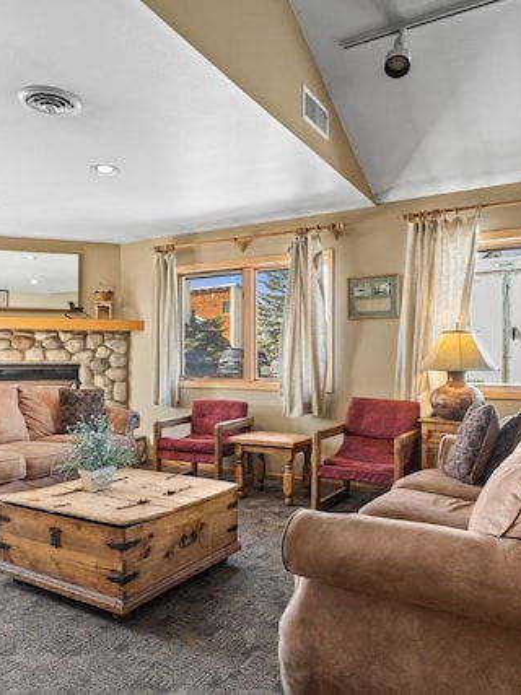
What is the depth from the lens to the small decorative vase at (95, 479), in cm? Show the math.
Edge pixels: (78, 474), (117, 470)
Actual size across the view ≈ 20.5 cm
Size in the image = √((117 - 78)² + (474 - 470)²) = 39 px
Focal length ≈ 550 px
Depth = focal length × actual size / size in the image = 550 × 20.5 / 39 = 289.1 cm
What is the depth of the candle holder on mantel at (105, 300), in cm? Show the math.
Edge pixels: (102, 284), (102, 318)
Actual size across the view ≈ 36.5 cm
Size in the image = 318 - 284 = 34 px
Depth = focal length × actual size / size in the image = 550 × 36.5 / 34 = 590.4 cm
